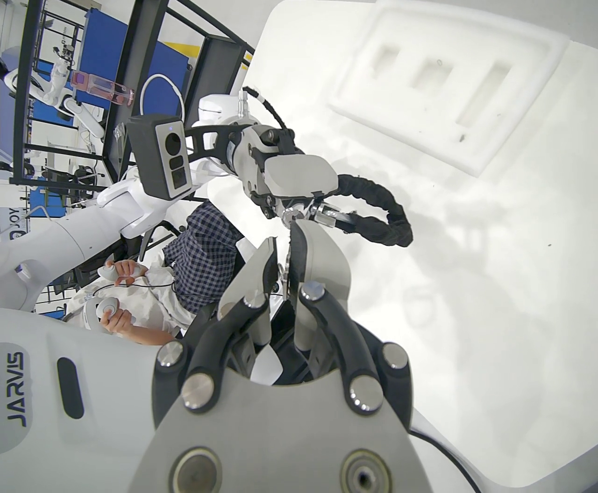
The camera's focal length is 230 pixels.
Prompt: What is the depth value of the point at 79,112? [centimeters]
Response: about 190.7cm

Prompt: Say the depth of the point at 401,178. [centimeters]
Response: about 39.6cm

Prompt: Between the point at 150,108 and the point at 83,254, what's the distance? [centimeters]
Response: about 191.2cm

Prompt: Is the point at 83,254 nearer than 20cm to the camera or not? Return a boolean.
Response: false

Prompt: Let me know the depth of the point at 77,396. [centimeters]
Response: about 19.9cm

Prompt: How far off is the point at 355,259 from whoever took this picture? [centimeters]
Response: about 45.4cm

